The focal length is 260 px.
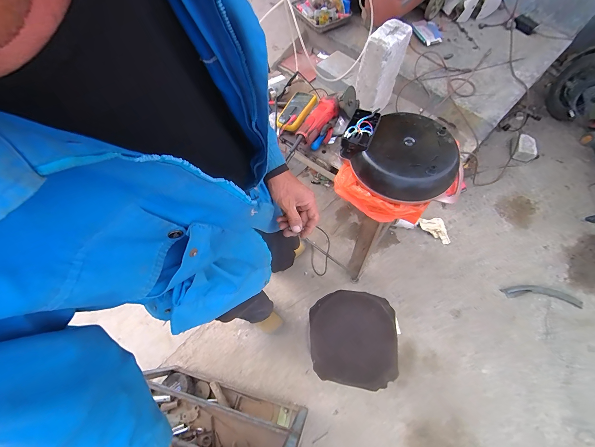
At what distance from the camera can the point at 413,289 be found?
1399mm

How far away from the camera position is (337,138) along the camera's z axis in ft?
2.937

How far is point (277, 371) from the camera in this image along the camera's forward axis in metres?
1.206

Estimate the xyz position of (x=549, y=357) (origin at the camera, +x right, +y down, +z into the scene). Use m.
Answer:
(1.286, 0.683, 1.311)

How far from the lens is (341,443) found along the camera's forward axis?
1.138 meters

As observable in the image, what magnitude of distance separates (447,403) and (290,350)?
0.784m

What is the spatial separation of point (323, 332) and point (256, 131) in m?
0.779

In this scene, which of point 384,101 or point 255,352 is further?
point 384,101

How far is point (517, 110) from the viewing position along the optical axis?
6.555 feet

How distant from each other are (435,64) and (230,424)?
6.719 ft

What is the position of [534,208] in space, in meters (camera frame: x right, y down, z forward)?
(1.526, -0.099, 1.655)

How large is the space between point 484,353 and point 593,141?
1.741m

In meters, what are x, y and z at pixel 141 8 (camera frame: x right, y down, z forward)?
(-0.106, -0.146, 0.174)

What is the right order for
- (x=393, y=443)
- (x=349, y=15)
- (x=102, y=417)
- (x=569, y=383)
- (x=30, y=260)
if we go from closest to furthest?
(x=30, y=260)
(x=102, y=417)
(x=393, y=443)
(x=569, y=383)
(x=349, y=15)

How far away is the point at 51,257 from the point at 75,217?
37 mm

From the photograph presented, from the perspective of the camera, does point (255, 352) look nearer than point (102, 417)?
No

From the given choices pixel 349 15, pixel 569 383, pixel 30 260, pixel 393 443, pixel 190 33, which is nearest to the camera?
pixel 30 260

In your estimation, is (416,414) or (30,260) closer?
(30,260)

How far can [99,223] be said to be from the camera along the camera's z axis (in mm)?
206

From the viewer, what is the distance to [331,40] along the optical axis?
5.920 feet

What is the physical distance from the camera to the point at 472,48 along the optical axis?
177.8 cm

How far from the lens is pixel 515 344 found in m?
1.317

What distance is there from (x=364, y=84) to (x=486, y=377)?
5.275 feet
